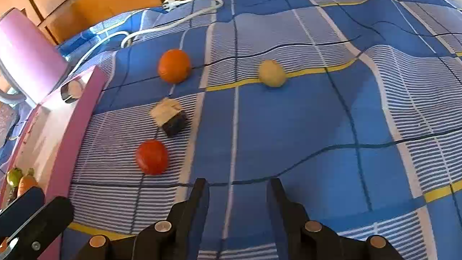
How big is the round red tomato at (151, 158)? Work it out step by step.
Physical size ≈ 2.9 cm
Opposite edges: (149, 139), (154, 175)
Size in pixels = √((154 - 149)² + (175 - 139)²) = 36 px
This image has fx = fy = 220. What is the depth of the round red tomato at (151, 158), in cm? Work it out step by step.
Distance = focal length × physical size / size in pixels = 220 × 2.9 / 36 = 17.7 cm
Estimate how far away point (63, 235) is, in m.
0.145
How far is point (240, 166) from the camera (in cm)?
15.8
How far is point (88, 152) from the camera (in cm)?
21.0
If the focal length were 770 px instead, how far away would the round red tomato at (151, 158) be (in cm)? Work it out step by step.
Distance = focal length × physical size / size in pixels = 770 × 2.9 / 36 = 62.0 cm
